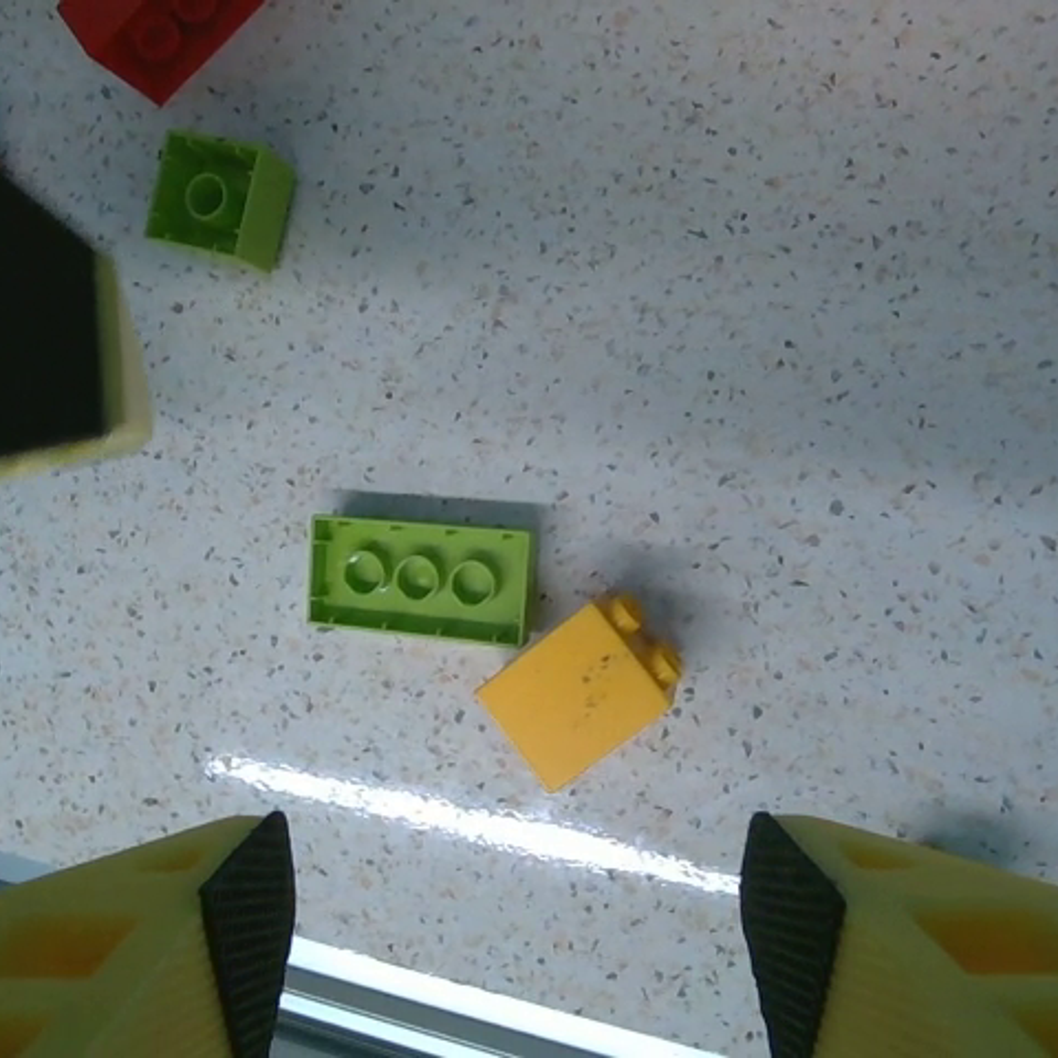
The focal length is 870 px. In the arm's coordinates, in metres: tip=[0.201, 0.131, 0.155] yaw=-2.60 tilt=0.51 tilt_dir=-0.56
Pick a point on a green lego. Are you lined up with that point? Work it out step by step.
Green lego: at (419, 578)
Where the gripper would land: (634, 679)
Gap right in the image ≈ -0.062 m
Gap up in the image ≈ 0.023 m
Image right, in the arm's axes = (cos(yaw), sin(yaw)) = (cos(-2.60), sin(-2.60)) = (-0.857, -0.516)
Image up, in the arm's axes = (-sin(yaw), cos(yaw)) = (0.516, -0.857)
Move = gap right × image right + gap up × image up = -0.062 × (-0.857, -0.516) + 0.023 × (0.516, -0.857) = (0.065, 0.012) m
New position = tip + move = (0.201, 0.131) + (0.065, 0.012) = (0.266, 0.143) m
Length of the move = √(0.065² + 0.012²) = 0.066 m
Lined up (within 0.02 m)? 0.066 ≥ 0.02, so no
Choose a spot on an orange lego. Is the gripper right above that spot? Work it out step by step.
Orange lego: at (576, 695)
Where the gripper would land: (634, 679)
Gap right in the image ≈ -0.014 m
Gap up in the image ≈ -0.003 m
Image right, in the arm's axes = (cos(yaw), sin(yaw)) = (cos(-2.60), sin(-2.60)) = (-0.857, -0.516)
Image up, in the arm's axes = (-sin(yaw), cos(yaw)) = (0.516, -0.857)
Move = gap right × image right + gap up × image up = -0.014 × (-0.857, -0.516) + (-0.003) × (0.516, -0.857) = (0.010, 0.010) m
New position = tip + move = (0.201, 0.131) + (0.010, 0.010) = (0.211, 0.141) m
Length of the move = √(0.010² + 0.010²) = 0.014 m
Lined up (within 0.02 m)? 0.014 < 0.02, so yes
